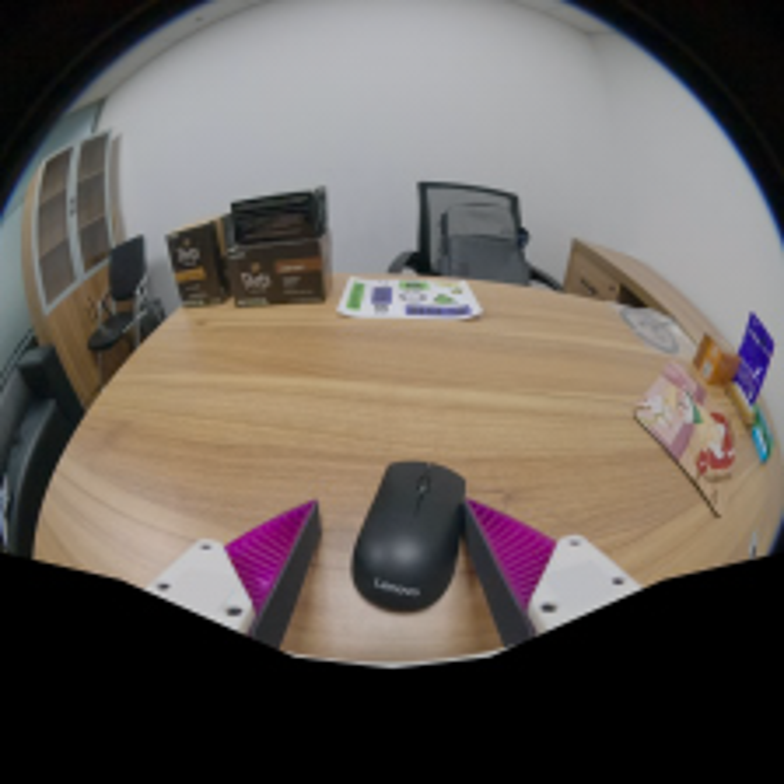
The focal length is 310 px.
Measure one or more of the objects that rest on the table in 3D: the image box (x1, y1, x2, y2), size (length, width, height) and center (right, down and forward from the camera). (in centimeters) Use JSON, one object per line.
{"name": "black computer mouse", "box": [354, 462, 466, 609], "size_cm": [9.3, 5.6, 4.0], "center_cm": [1.2, 8.5, 16.8]}

